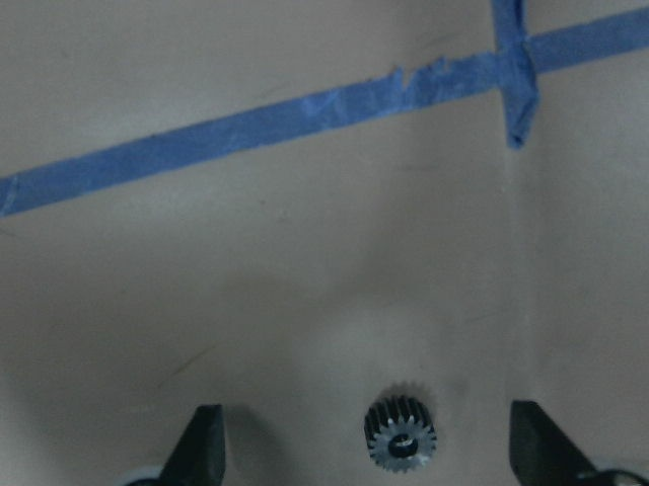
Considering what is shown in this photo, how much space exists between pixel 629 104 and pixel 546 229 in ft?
0.131

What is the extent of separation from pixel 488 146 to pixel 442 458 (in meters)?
0.106

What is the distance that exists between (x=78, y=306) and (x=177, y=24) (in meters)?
0.083

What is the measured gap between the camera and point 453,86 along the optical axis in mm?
125

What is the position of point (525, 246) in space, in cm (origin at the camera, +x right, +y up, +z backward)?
(5.9, 0.0, -14.0)

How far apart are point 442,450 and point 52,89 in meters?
0.161

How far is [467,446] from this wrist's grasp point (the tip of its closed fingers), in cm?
3.8

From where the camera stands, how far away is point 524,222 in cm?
13.7

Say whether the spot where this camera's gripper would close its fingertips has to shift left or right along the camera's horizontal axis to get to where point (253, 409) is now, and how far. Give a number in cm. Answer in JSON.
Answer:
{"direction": "left", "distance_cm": 3.6}

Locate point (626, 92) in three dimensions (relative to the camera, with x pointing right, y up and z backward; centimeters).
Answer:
(8.2, 4.2, -12.8)

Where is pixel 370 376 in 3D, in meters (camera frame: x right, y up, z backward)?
(0.014, -0.042, -0.150)

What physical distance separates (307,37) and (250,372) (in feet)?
0.322

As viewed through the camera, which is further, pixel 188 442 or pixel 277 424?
pixel 277 424

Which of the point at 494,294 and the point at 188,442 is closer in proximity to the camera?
the point at 188,442

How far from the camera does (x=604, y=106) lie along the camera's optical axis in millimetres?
129

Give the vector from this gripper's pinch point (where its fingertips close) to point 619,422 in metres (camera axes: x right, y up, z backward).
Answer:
(0.089, -0.004, -0.002)

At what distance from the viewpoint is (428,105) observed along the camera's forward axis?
0.126m

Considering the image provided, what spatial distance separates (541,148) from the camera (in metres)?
0.131

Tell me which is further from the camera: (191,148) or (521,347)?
(521,347)

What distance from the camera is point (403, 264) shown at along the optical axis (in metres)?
0.139

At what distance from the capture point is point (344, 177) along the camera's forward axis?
0.427 ft

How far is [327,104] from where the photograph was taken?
124 mm

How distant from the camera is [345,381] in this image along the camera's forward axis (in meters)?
0.150
